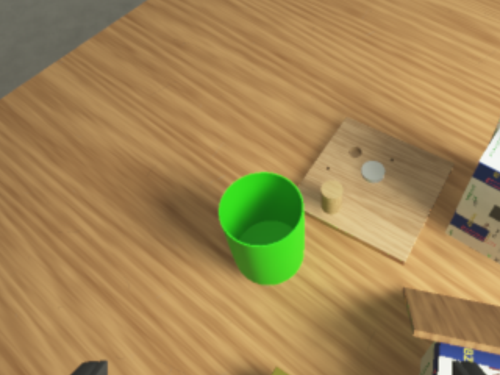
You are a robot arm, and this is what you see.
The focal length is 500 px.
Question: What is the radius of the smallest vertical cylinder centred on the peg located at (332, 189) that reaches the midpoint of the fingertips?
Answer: 23.5 cm.

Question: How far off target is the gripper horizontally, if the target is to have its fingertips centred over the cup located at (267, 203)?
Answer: 18.7 cm.

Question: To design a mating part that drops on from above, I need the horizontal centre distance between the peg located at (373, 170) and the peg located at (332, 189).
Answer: 6.3 cm.

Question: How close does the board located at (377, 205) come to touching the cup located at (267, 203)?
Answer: 2.0 cm.

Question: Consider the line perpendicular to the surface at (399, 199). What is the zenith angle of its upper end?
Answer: 0 degrees.

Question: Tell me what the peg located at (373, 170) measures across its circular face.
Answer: 2.6 cm.

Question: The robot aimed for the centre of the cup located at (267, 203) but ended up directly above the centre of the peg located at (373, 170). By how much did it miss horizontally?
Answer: 14.6 cm.

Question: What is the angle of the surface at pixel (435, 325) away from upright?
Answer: 34 degrees.

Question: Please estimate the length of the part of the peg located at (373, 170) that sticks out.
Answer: 0.6 cm.

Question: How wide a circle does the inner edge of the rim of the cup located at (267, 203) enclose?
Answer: 7.4 cm.

